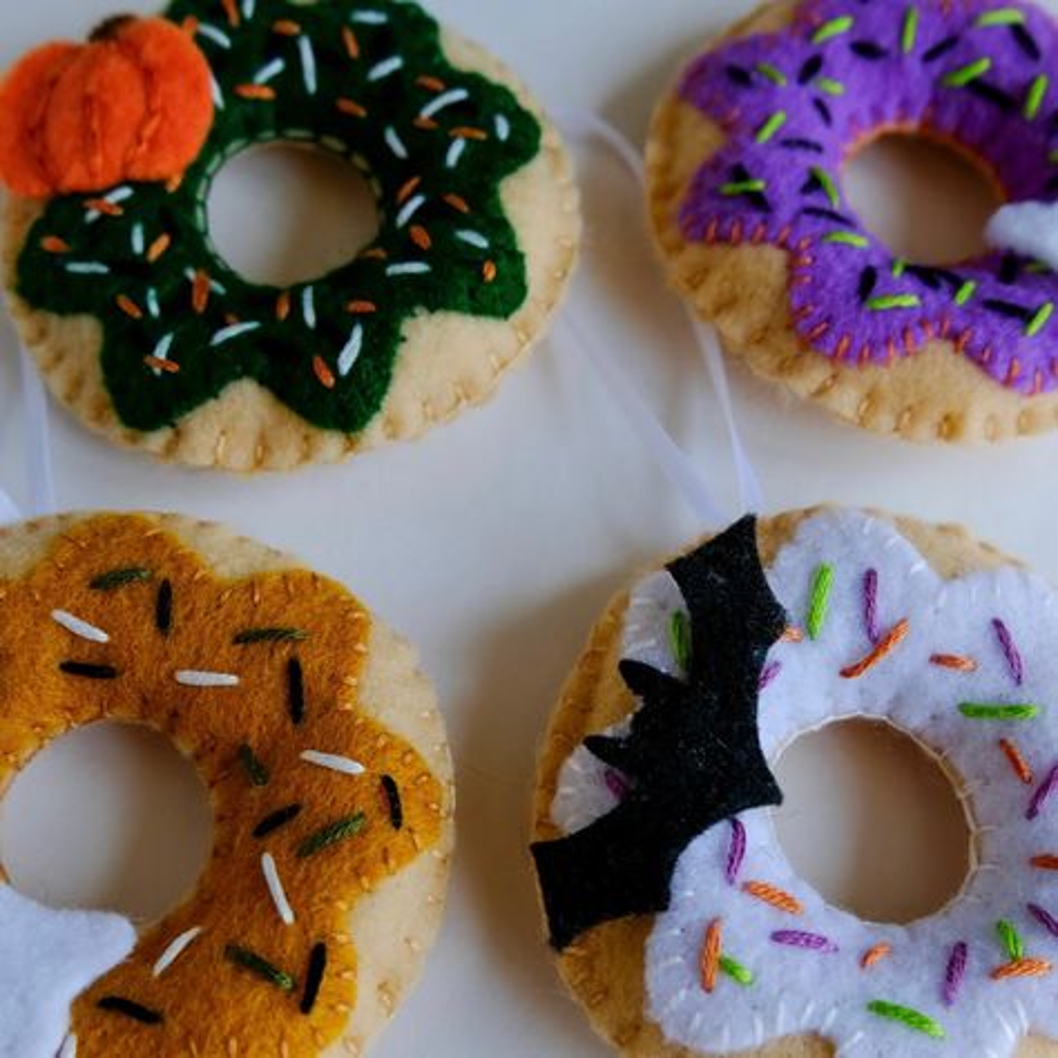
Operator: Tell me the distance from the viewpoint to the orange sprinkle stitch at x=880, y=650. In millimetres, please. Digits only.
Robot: 340
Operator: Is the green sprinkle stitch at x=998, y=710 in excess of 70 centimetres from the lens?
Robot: No
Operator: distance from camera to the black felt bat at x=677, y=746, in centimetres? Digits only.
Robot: 32.9
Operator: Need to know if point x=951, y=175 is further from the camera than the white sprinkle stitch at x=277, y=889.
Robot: Yes
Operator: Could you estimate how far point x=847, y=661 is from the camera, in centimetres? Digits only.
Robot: 34.2
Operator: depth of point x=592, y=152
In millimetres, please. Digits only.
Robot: 400
